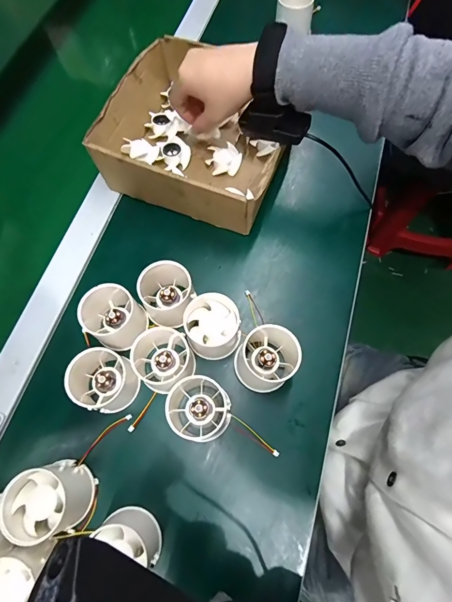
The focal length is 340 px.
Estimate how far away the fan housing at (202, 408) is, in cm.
31.9
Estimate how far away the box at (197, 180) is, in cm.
40.7
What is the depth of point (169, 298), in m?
0.324
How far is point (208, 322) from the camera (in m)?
0.323
